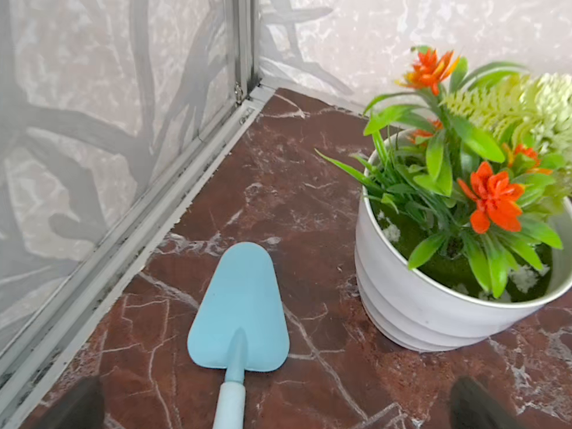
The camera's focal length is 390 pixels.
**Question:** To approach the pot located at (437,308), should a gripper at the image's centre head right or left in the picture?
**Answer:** right

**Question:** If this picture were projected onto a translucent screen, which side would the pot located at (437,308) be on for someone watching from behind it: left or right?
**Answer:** left

